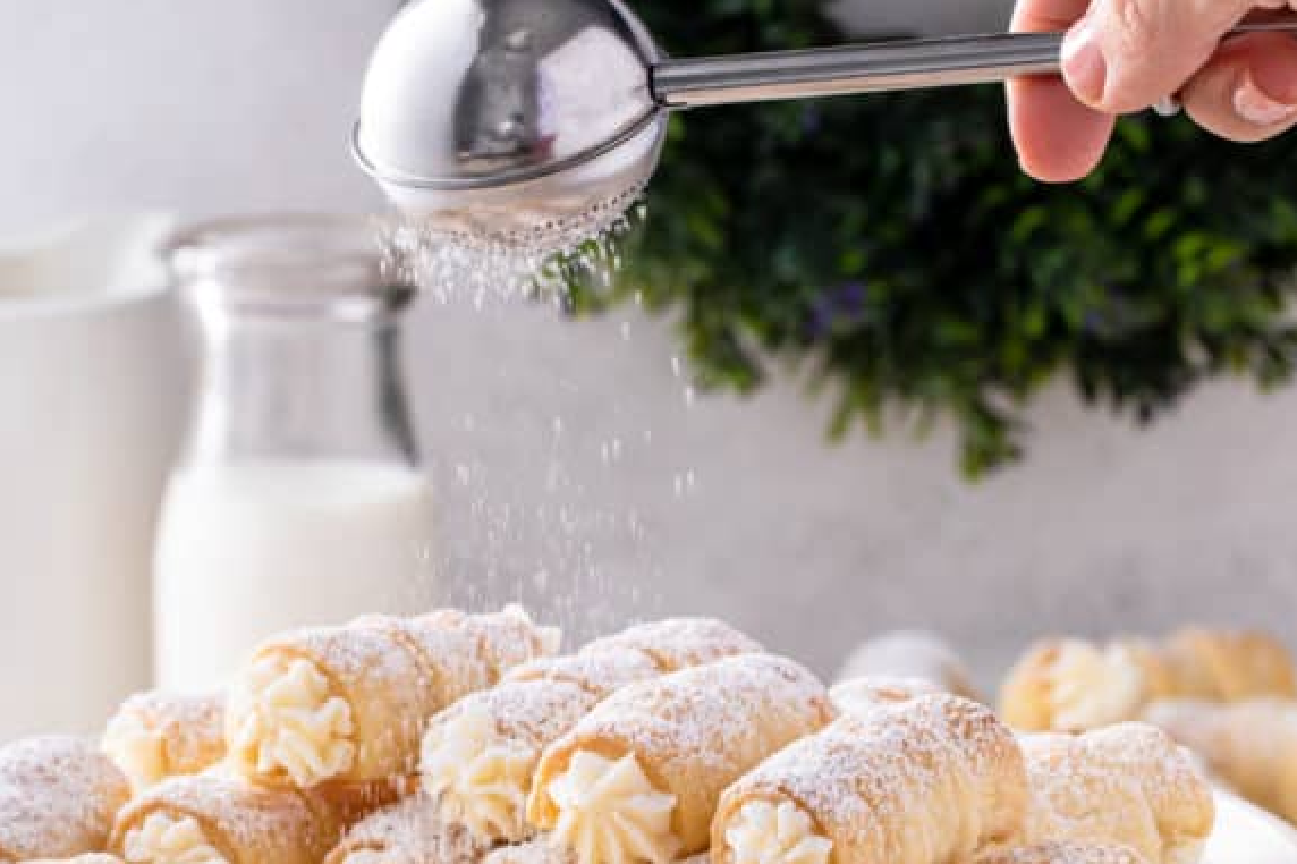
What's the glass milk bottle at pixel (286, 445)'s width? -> 0.2 ft
